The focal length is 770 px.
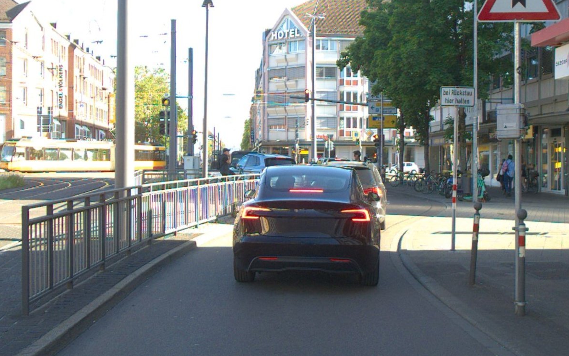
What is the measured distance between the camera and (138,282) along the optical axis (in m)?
9.25

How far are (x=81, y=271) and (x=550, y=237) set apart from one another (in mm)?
10144

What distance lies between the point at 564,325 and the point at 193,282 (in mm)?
4425

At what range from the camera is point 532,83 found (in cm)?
3754

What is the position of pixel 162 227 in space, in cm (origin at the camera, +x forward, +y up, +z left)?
(1311, -80, 206)

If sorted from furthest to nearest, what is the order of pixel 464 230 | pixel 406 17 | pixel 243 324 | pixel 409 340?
pixel 406 17 > pixel 464 230 > pixel 243 324 > pixel 409 340

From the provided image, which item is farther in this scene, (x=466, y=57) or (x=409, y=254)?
(x=466, y=57)

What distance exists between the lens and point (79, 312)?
23.4 ft

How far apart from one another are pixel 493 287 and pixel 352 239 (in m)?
1.81

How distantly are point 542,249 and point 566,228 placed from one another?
196 inches

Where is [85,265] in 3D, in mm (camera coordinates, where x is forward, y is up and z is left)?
(8841, -952, 2276)

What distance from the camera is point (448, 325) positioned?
7504mm

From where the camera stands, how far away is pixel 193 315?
771 cm

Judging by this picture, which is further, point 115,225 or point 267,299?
point 115,225

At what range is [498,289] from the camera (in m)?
8.84

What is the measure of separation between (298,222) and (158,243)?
4416 mm

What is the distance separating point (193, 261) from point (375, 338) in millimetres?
5180

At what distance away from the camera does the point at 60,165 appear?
78710 mm

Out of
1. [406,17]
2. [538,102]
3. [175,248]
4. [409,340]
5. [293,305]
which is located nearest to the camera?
[409,340]

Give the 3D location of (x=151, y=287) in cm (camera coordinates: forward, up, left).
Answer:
(926, -124, 159)

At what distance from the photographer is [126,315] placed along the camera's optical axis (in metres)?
7.61

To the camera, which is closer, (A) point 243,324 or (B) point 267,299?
(A) point 243,324

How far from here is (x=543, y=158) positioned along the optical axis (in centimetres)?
3638
